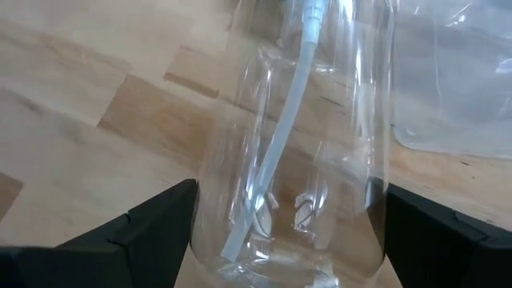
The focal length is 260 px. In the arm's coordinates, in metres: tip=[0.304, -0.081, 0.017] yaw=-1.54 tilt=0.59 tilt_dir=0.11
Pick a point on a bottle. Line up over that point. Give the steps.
Bottle: pixel (289, 227)
Going straight down, the gripper lands at: (283, 191)
Gap right in the picture ≈ 0.002 m
Gap up in the picture ≈ -0.019 m
Picture right, in the arm's axes = (cos(yaw), sin(yaw)) = (cos(-1.54), sin(-1.54)) = (0.031, -1.000)
Picture up, in the arm's axes = (-sin(yaw), cos(yaw)) = (1.000, 0.031)
Move = gap right × picture right + gap up × picture up = 0.002 × (0.031, -1.000) + (-0.019) × (1.000, 0.031) = (-0.019, -0.003) m
Target = tip + move = (0.304, -0.081) + (-0.019, -0.003) = (0.285, -0.084) m
Distance to move = √((-0.019)² + (-0.003)²) = 0.019 m
Lined up already (within 0.02 m)? 0.019 < 0.02, so yes
